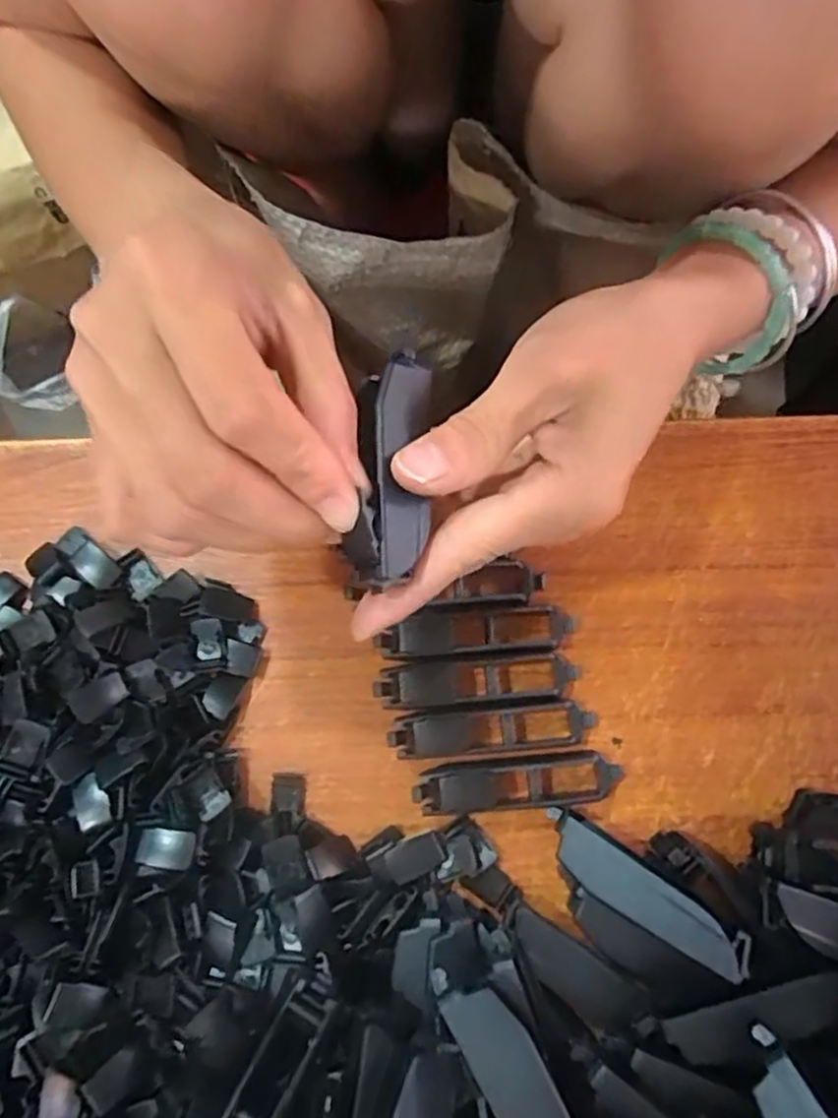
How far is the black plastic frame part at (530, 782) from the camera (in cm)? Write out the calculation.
Edges: (413, 797), (623, 775)
Actual size ≈ 7.8 cm
Apparent size = √((623 - 413)² + (797 - 775)²) = 211 px
Focal length ≈ 700 px
Depth = focal length × actual size / apparent size = 700 × 7.8 / 211 = 25.9 cm
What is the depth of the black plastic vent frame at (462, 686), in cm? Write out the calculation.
Edges: (374, 690), (575, 676)
Actual size ≈ 7.7 cm
Apparent size = √((575 - 374)² + (690 - 676)²) = 201 px
Depth = focal length × actual size / apparent size = 700 × 7.7 / 201 = 26.8 cm
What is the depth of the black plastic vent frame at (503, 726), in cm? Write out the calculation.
Edges: (389, 741), (594, 722)
Actual size ≈ 7.7 cm
Apparent size = √((594 - 389)² + (741 - 722)²) = 206 px
Depth = focal length × actual size / apparent size = 700 × 7.7 / 206 = 26.2 cm
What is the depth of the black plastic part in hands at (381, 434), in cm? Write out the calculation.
Edges: (404, 354), (377, 591)
Actual size ≈ 6.7 cm
Apparent size = √((404 - 377)² + (591 - 354)²) = 239 px
Depth = focal length × actual size / apparent size = 700 × 6.7 / 239 = 19.6 cm
